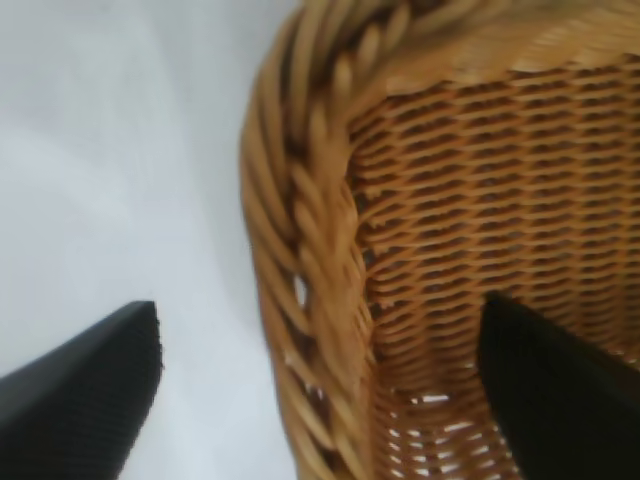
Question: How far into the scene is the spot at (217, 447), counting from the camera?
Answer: Approx. 21.3 centimetres

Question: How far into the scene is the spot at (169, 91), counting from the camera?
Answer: Approx. 16.9 centimetres

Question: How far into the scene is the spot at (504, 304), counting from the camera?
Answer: Approx. 11.3 centimetres

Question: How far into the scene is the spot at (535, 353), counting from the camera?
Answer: Approx. 9.7 centimetres

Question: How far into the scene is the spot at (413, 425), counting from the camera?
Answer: Approx. 19.9 centimetres

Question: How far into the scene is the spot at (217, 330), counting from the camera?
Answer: Approx. 19.7 centimetres

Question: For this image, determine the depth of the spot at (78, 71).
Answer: Approx. 16.2 centimetres

